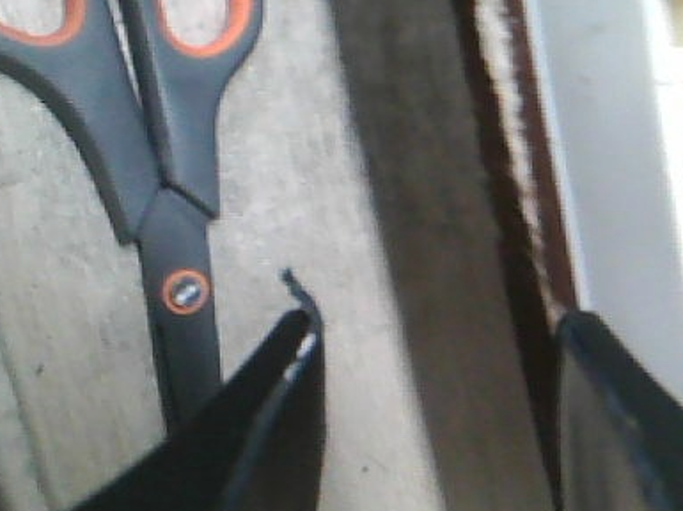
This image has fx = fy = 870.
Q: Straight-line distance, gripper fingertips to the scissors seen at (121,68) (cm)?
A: 12.7
